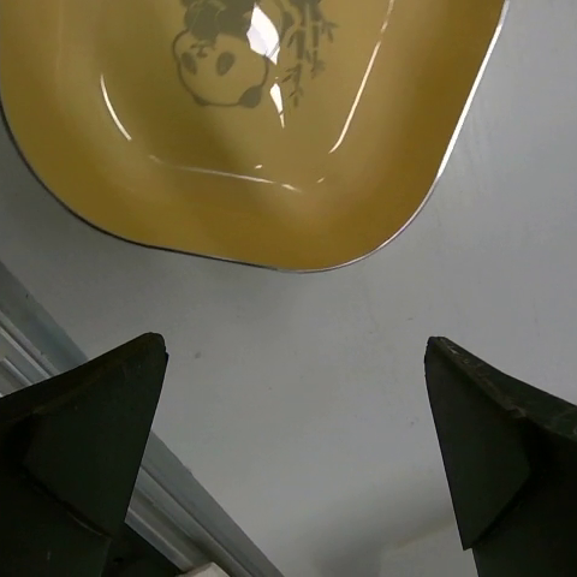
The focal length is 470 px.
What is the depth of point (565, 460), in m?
0.066
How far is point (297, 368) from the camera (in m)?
0.252
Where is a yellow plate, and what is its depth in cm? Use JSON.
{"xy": [268, 132], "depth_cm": 18.5}
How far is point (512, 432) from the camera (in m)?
0.084
